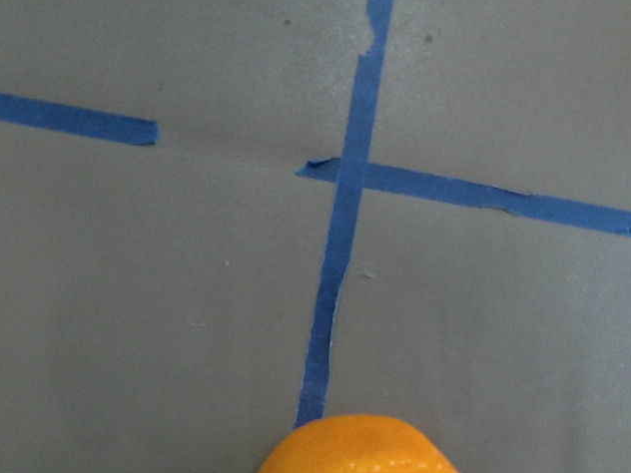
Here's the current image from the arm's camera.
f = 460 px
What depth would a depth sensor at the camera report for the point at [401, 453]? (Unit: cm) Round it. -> 14
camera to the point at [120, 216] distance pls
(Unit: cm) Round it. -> 17
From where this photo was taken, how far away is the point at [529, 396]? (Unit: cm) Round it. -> 17
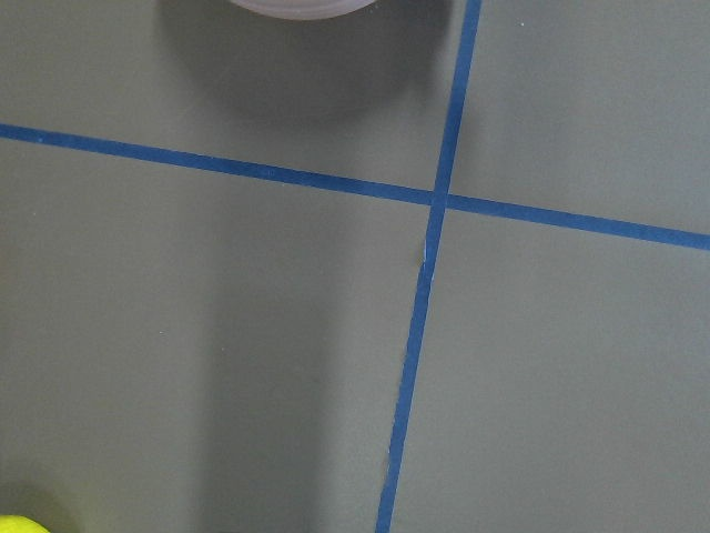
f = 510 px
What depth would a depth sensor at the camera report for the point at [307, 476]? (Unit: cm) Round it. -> 36
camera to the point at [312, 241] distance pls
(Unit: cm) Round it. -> 36
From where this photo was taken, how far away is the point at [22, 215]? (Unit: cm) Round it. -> 37
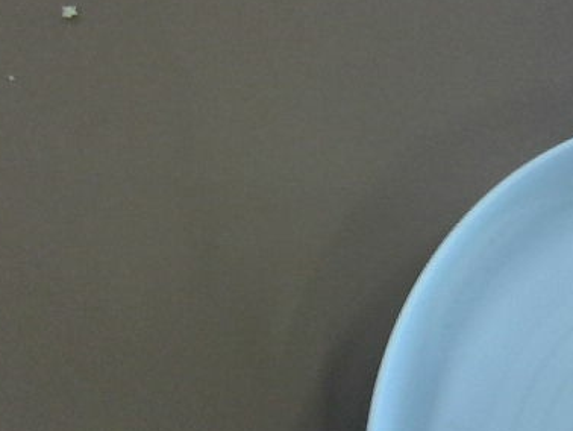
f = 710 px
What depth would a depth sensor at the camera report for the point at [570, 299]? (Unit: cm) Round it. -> 19
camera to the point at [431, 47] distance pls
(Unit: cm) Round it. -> 19
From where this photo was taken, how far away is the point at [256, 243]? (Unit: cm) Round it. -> 18
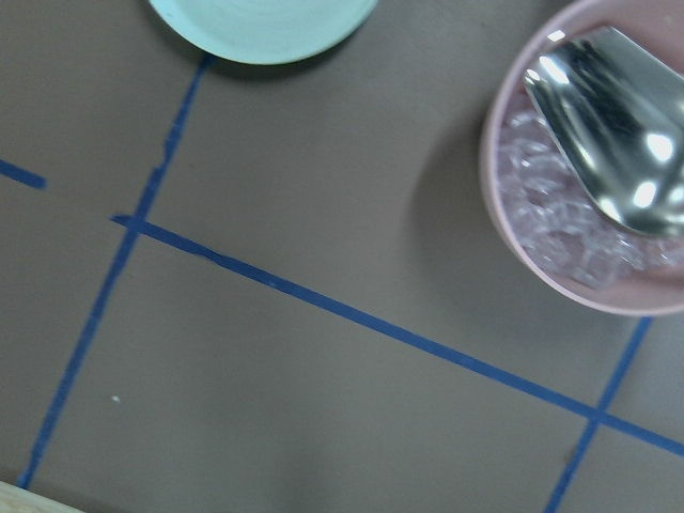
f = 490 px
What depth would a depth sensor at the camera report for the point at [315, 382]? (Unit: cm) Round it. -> 39
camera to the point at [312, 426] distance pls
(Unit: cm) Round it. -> 40
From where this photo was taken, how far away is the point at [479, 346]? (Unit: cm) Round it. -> 40
